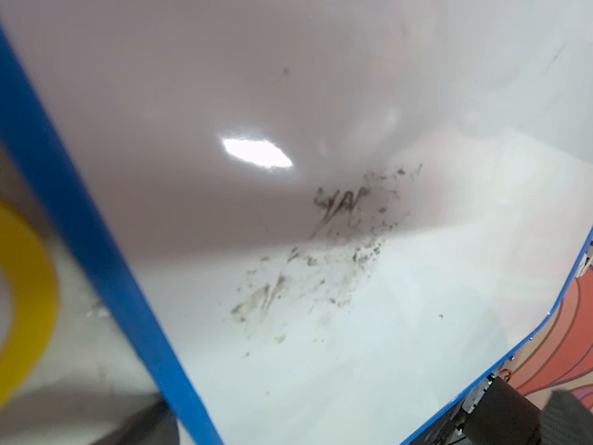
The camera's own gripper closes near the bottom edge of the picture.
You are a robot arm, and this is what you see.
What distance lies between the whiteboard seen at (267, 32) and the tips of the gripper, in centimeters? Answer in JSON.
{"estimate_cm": 8.3}
